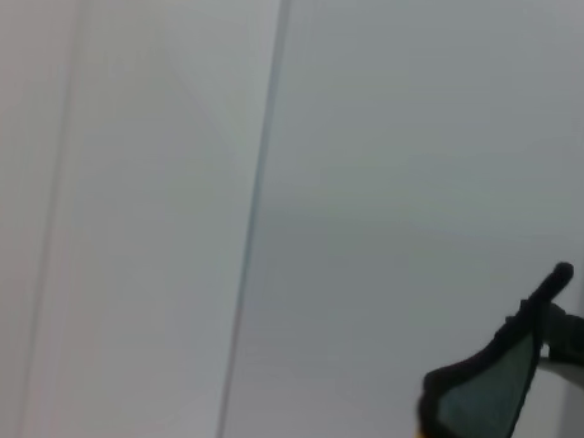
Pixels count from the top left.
The surface at (x=500, y=236) sits 84.4 centimeters from the camera.
The photo places the surface at (x=474, y=85) at a depth of 86.0 centimeters.
The Euclidean distance from the surface at (x=312, y=97) to the surface at (x=474, y=85) measures 18.9 centimeters.
The camera is separated from the surface at (x=333, y=213) by 90.6 centimeters.
